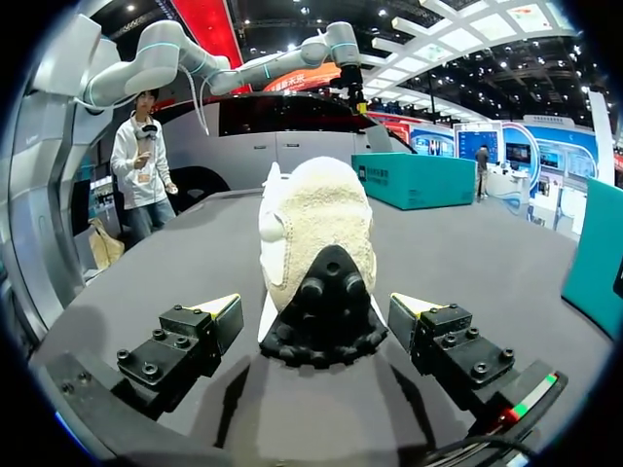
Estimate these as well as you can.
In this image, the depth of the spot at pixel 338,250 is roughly 0.1 metres.
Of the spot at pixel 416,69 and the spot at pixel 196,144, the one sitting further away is the spot at pixel 416,69.
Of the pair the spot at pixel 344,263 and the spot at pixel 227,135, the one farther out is the spot at pixel 227,135.
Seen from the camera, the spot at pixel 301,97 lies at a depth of 2.4 metres.
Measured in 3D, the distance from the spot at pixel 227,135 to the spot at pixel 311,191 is 2.7 metres.
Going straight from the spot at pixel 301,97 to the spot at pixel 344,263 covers 2.9 metres.
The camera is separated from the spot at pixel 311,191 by 0.1 metres.
